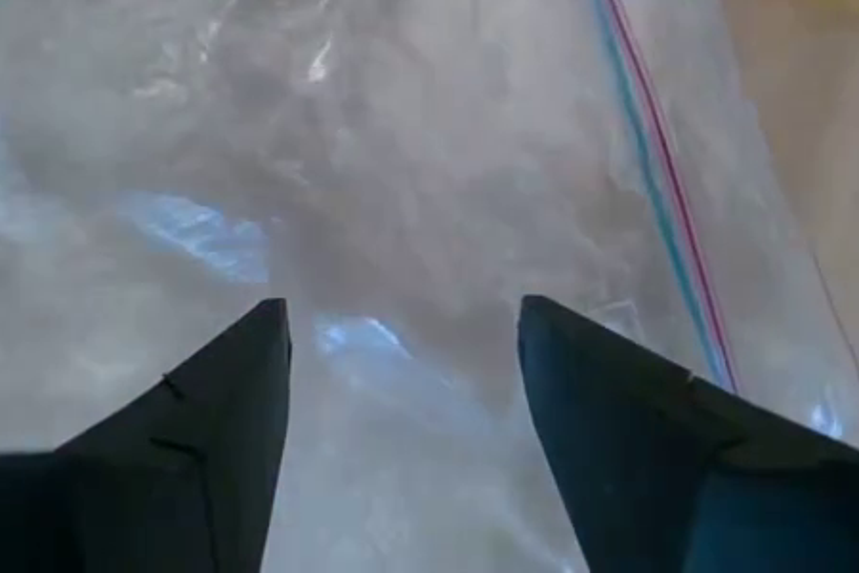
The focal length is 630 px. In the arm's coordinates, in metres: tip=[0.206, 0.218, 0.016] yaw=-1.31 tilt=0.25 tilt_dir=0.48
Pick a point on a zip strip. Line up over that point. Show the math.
Zip strip: pixel (609, 8)
Going straight down, the gripper lands at: (414, 296)
Offset right in the image: about 0.040 m
Offset up in the image: about 0.062 m
Image right, in the arm's axes = (cos(yaw), sin(yaw)) = (cos(-1.31), sin(-1.31)) = (0.258, -0.966)
Image up, in the arm's axes = (-sin(yaw), cos(yaw)) = (0.966, 0.258)
Move = offset right * image right + offset up * image up = 0.040 * (0.258, -0.966) + 0.062 * (0.966, 0.258) = (0.070, -0.023) m
Target = tip + move = (0.206, 0.218) + (0.070, -0.023) = (0.276, 0.195) m
Distance to move = sqrt(0.070^2 + (-0.023)^2) = 0.074 m
Lined up before moving (within 0.02 m)? 0.074 >= 0.02, so no
